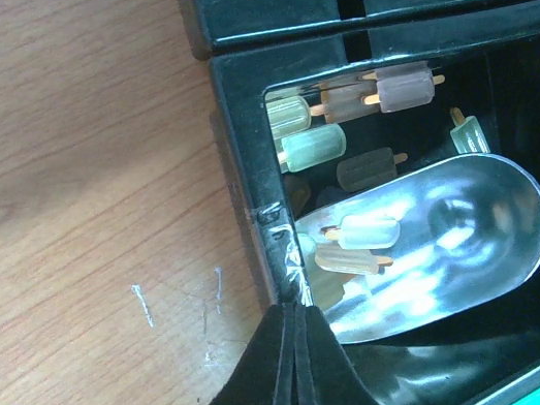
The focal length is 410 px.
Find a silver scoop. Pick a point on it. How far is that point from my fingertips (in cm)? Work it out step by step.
Where the fingertips would meet: pixel (295, 330), depth: about 9.5 cm
Silver scoop: pixel (472, 213), depth: about 16.3 cm
Ahead = object depth - fingertip depth = 16.3 - 9.5 = 6.8 cm
Right of the fingertips: about 7.2 cm
Down from the fingertips: about -2.3 cm
Total distance = sqrt(ahead^2 + right^2 + down^2) = sqrt(6.8^2 + 7.2^2 + (-2.3)^2) = 10.2 cm
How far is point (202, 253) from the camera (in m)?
0.16
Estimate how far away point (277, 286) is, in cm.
9.6
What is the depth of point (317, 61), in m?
0.09
